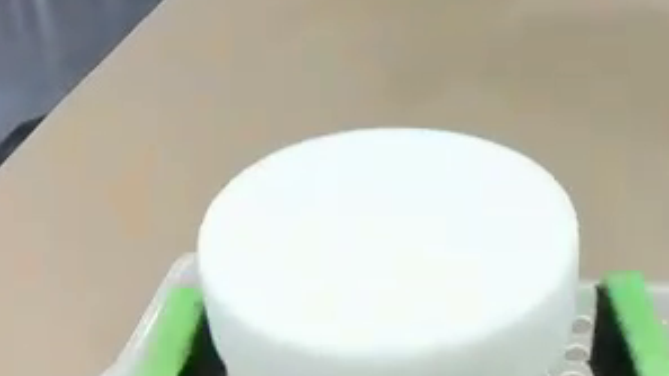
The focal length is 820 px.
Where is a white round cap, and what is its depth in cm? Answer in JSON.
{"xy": [393, 269], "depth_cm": 10.2}
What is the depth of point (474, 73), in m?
0.549
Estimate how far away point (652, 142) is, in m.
0.458
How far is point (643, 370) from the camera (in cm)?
11.0
